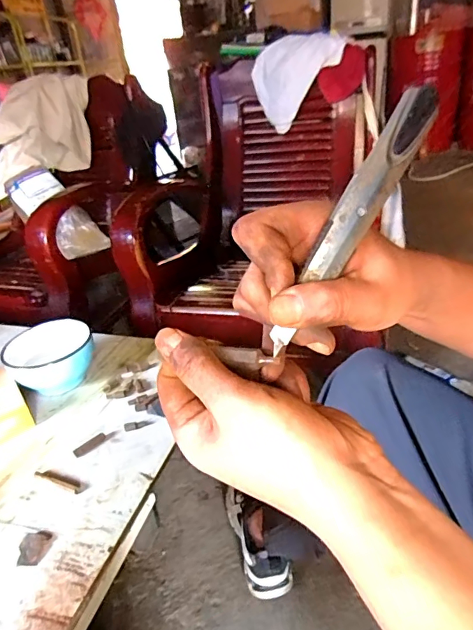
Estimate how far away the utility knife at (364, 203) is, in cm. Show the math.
Opposite edges: (433, 85), (273, 349)
Physical span parallel to the image plane ~ 15.1 cm
Apparent span = sqrt((433 - 273)**2 + (349 - 85)**2) = 309 px
Focal length ~ 450 px
Distance = focal length * physical span / apparent span = 450 * 15.1 / 309 = 22.0 cm
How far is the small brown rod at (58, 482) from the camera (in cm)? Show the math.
Opposite edges: (36, 472), (81, 491)
Physical span parallel to the image plane ~ 6.2 cm
Apparent span = sqrt((81 - 36)**2 + (491 - 472)**2) = 49 px
Distance = focal length * physical span / apparent span = 450 * 6.2 / 49 = 56.9 cm
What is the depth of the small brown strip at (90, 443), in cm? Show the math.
Opposite edges: (74, 455), (106, 435)
Physical span parallel to the image plane ~ 5.1 cm
Apparent span = sqrt((106 - 74)**2 + (455 - 435)**2) = 38 px
Distance = focal length * physical span / apparent span = 450 * 5.1 / 38 = 60.4 cm
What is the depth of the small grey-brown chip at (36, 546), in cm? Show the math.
Opposite edges: (45, 530), (20, 566)
Physical span parallel to the image plane ~ 4.7 cm
Apparent span = sqrt((45 - 20)**2 + (566 - 530)**2) = 44 px
Distance = focal length * physical span / apparent span = 450 * 4.7 / 44 = 48.1 cm
